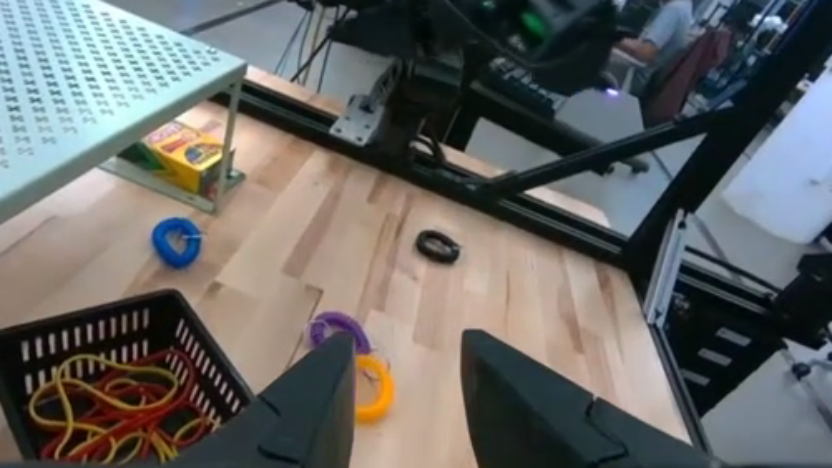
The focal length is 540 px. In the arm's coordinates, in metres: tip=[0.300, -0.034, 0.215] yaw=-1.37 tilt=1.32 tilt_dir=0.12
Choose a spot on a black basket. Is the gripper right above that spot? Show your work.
Black basket: at (138, 326)
Going straight down, the gripper lands: below the picture
Error right in the picture ~ -0.097 m
Error up in the picture ~ 0.176 m
Picture right, in the arm's axes = (cos(yaw), sin(yaw)) = (cos(-1.37), sin(-1.37)) = (0.199, -0.980)
Picture up, in the arm's axes = (-sin(yaw), cos(yaw)) = (0.980, 0.199)
Move = error right * picture right + error up * picture up = -0.097 * (0.199, -0.980) + 0.176 * (0.980, 0.199) = (0.153, 0.130) m
New position = tip + move = (0.300, -0.034) + (0.153, 0.130) = (0.453, 0.096) m
Length of the move = sqrt(0.153**2 + 0.130**2) = 0.201 m
Lined up (within 0.02 m)? 0.201 >= 0.02, so no
